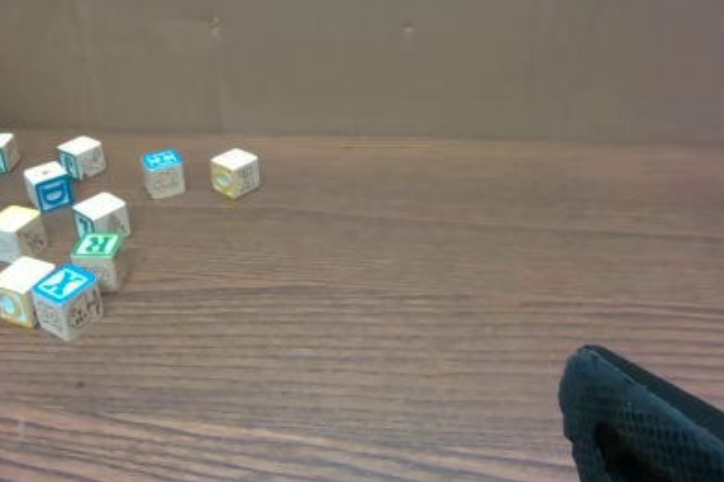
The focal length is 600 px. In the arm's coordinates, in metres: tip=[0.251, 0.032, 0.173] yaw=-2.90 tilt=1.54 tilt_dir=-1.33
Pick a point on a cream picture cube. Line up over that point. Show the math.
Cream picture cube: at (15, 232)
Going straight down, the gripper lands: below the image
Error right in the image ≈ -0.198 m
Error up in the image ≈ 0.293 m
Image right, in the arm's axes = (cos(yaw), sin(yaw)) = (cos(-2.90), sin(-2.90)) = (-0.971, -0.239)
Image up, in the arm's axes = (-sin(yaw), cos(yaw)) = (0.239, -0.971)
Move = error right × image right + error up × image up = -0.198 × (-0.971, -0.239) + 0.293 × (0.239, -0.971) = (0.262, -0.237) m
Target = tip + move = (0.251, 0.032) + (0.262, -0.237) = (0.513, -0.205) m
Distance to move = √(0.262² + (-0.237)²) = 0.353 m
Lined up before moving (within 0.02 m)? 0.353 ≥ 0.02, so no
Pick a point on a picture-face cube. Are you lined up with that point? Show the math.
Picture-face cube: at (69, 308)
Going straight down, the gripper lands: below the image
Error right in the image ≈ -0.133 m
Error up in the image ≈ 0.213 m
Image right, in the arm's axes = (cos(yaw), sin(yaw)) = (cos(-2.90), sin(-2.90)) = (-0.971, -0.239)
Image up, in the arm's axes = (-sin(yaw), cos(yaw)) = (0.239, -0.971)
Move = error right × image right + error up × image up = -0.133 × (-0.971, -0.239) + 0.213 × (0.239, -0.971) = (0.180, -0.175) m
Target = tip + move = (0.251, 0.032) + (0.180, -0.175) = (0.431, -0.143) m
Distance to move = √(0.180² + (-0.175)²) = 0.251 m
Lined up (within 0.02 m)? 0.251 ≥ 0.02, so no
